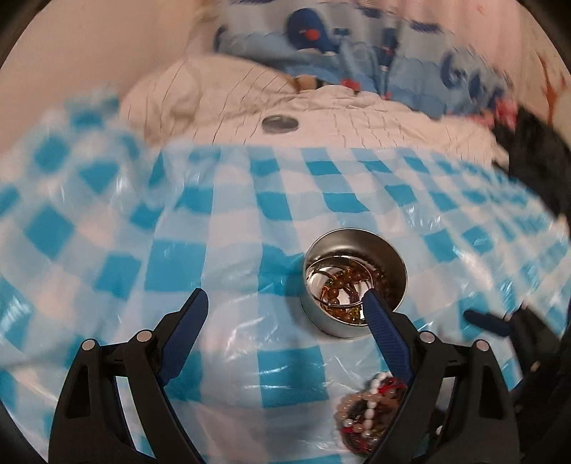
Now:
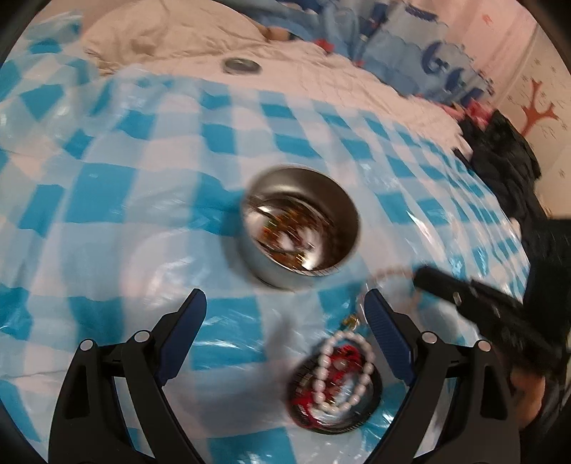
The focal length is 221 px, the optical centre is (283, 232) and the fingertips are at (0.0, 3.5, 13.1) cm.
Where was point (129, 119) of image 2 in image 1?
[189, 195]
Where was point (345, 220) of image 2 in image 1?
[394, 268]
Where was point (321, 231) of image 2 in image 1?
[374, 283]
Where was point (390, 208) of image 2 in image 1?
[436, 248]
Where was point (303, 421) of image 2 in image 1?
[355, 447]
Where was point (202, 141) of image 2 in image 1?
[260, 211]
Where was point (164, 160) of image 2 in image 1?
[229, 235]
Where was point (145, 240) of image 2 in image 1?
[221, 304]
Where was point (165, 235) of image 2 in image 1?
[238, 300]
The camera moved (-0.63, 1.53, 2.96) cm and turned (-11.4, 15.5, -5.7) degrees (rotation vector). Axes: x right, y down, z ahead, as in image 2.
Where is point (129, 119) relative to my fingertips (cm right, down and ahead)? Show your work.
In image 1: (189, 195)
Lens distortion: too large to triangulate
Estimated depth ≈ 17.9 cm
Right of the camera ≈ -17.4 cm
Down from the camera ≈ -12.8 cm
From the fingertips = (right, down, depth) - fingertips = (-17.4, -12.8, 17.9) - (0.0, 3.5, 13.1) = (-17.4, -16.3, 4.8) cm
Would the fingertips close on that exact spot? no
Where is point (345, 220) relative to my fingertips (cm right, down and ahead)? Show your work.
In image 1: (394, 268)
Lens distortion: too large to triangulate
Estimated depth ≈ 19.5 cm
Right of the camera ≈ 5.6 cm
Down from the camera ≈ -1.2 cm
From the fingertips = (right, down, depth) - fingertips = (5.6, -1.2, 19.5) - (0.0, 3.5, 13.1) = (5.6, -4.7, 6.4) cm
Would the fingertips close on that exact spot? no
